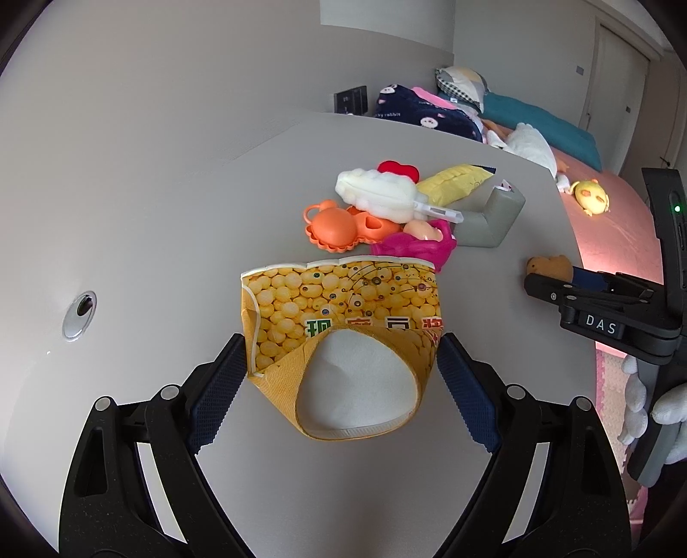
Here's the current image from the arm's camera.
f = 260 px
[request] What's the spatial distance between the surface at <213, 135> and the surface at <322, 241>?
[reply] 26.6 centimeters
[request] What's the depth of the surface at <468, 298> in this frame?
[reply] 18.7 centimeters
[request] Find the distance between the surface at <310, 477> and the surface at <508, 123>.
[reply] 208.5 centimeters
